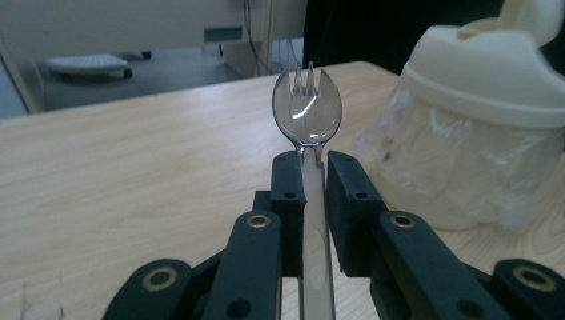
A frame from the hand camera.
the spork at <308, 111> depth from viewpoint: 126 millimeters.
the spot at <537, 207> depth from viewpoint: 334 millimeters.
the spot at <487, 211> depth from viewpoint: 263 millimeters.
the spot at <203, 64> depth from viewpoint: 2004 millimeters.
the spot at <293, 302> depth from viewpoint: 213 millimeters.
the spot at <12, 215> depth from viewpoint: 249 millimeters.
